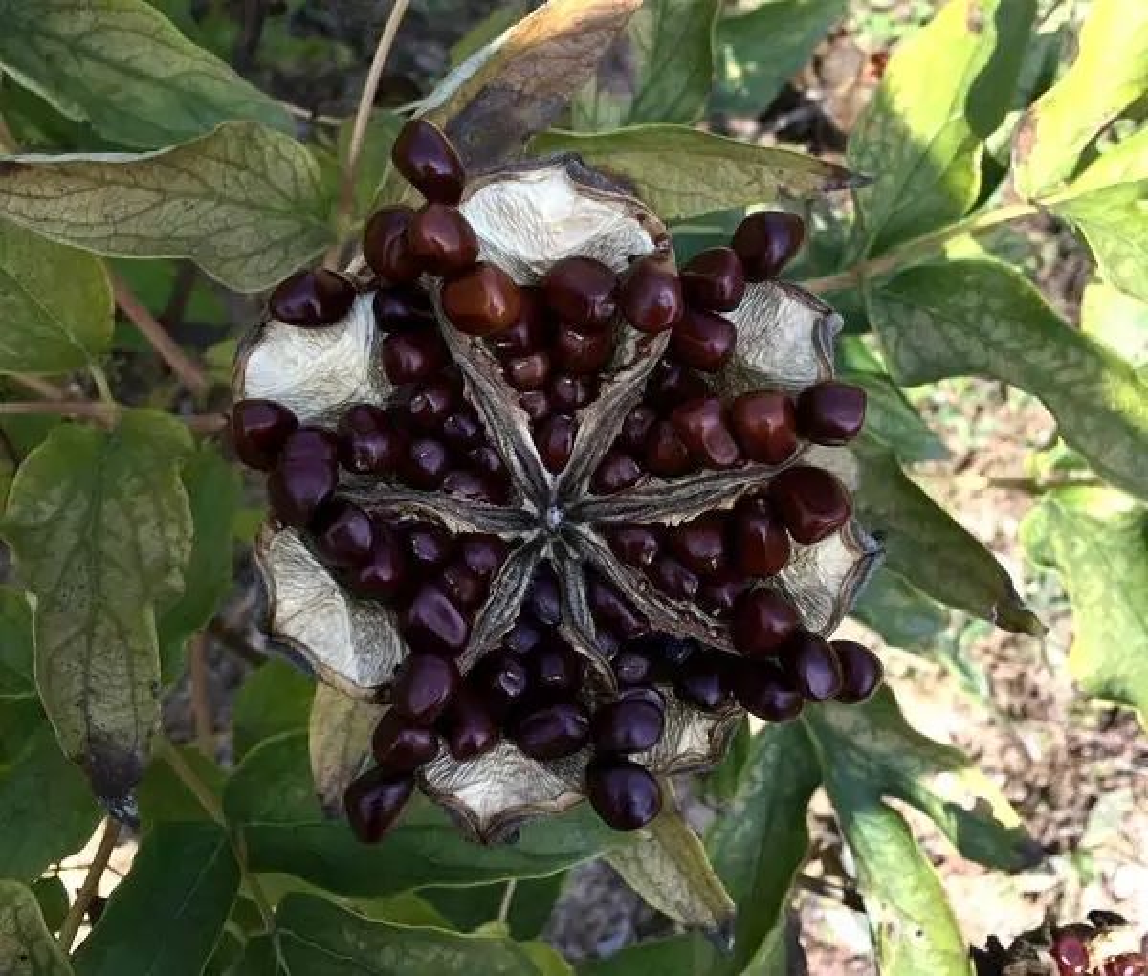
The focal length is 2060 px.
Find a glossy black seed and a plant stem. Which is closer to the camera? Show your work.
Glossy black seed: pixel (810, 502), depth: about 25.9 cm
Plant stem: pixel (919, 247), depth: about 32.3 cm
Comparison: 25.9 < 32.3
Closer: glossy black seed
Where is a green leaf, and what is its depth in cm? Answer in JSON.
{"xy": [404, 852], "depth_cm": 28.7}
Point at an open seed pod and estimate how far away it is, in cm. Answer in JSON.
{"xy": [555, 490], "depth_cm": 26.7}
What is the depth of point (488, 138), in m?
0.270
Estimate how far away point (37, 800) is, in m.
0.301
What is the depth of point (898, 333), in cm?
32.0
